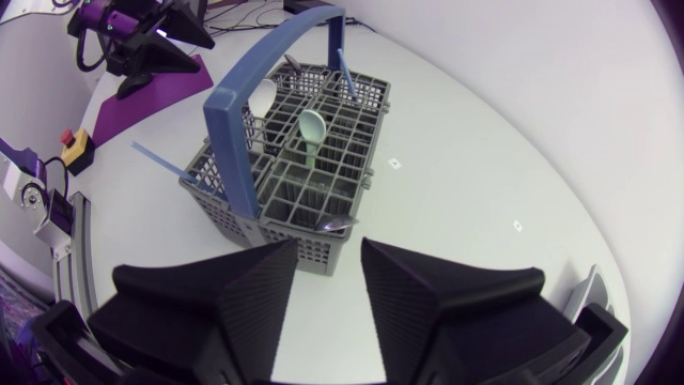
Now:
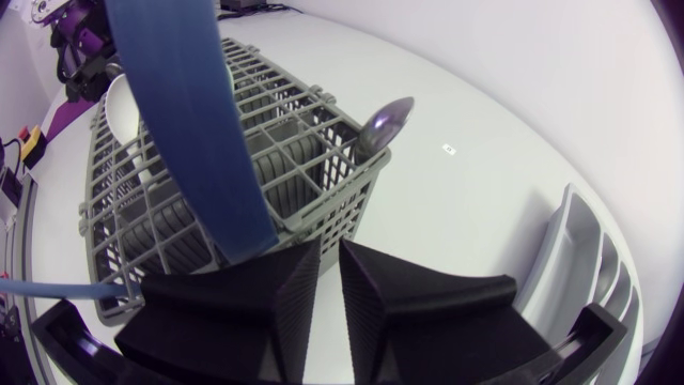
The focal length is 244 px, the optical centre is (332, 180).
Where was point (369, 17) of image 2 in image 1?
[448, 56]
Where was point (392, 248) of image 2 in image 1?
hidden
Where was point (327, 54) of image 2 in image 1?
[416, 100]
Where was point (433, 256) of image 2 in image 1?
hidden
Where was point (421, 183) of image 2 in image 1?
[498, 260]
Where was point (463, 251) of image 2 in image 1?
hidden
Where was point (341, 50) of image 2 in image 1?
[427, 96]
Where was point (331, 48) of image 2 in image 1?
[418, 92]
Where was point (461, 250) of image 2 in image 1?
hidden
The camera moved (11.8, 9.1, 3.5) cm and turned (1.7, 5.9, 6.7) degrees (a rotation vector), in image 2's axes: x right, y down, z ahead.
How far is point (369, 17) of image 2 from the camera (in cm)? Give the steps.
Match in image 1: (448, 56)
Lens distortion: too large to triangulate
Depth ~ 55.3 cm
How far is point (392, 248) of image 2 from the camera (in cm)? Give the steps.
Match in image 1: hidden, so can't triangulate
Depth ~ 20.7 cm
